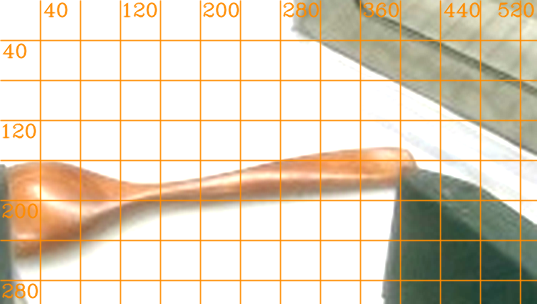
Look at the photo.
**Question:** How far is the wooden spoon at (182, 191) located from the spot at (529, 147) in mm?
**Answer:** 132 millimeters.

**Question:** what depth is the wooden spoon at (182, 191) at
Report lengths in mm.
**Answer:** 239 millimeters.

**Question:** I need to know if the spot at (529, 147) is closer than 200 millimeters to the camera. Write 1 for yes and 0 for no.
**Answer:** 0

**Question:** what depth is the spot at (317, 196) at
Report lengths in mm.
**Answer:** 251 millimeters.

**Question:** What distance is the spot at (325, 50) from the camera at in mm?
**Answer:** 296 millimeters.

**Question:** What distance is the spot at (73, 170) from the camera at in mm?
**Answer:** 236 millimeters.

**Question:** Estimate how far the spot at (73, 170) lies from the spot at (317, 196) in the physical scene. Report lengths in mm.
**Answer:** 96 millimeters.

